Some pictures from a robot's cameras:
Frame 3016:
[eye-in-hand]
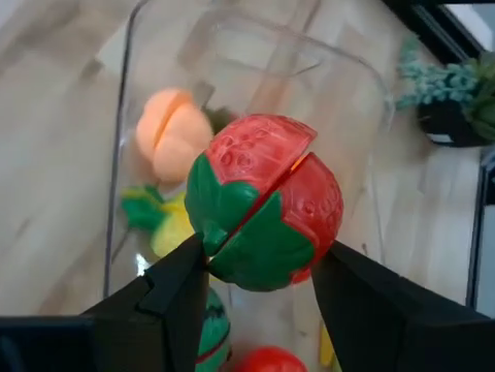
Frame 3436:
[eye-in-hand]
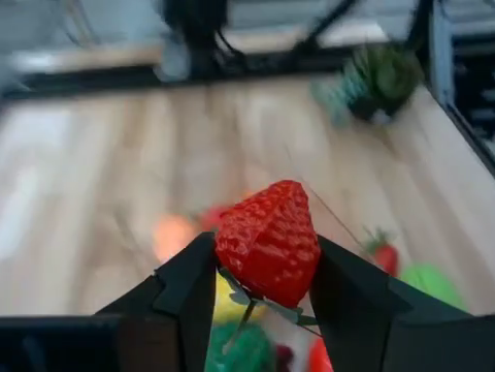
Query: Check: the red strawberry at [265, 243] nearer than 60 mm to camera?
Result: no
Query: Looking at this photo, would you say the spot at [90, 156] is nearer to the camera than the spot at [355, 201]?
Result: no
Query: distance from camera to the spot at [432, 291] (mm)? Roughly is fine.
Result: Its depth is about 285 mm.
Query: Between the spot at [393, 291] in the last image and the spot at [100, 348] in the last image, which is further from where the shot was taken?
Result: The spot at [393, 291] in the last image is further.
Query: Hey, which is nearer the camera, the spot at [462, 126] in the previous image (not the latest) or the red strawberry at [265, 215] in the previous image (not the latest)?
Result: The red strawberry at [265, 215] in the previous image (not the latest) is closer to the camera.
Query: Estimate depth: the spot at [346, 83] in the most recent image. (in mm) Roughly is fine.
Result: That's 468 mm.
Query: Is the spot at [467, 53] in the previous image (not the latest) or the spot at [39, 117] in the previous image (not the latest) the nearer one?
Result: The nearer one is the spot at [39, 117] in the previous image (not the latest).
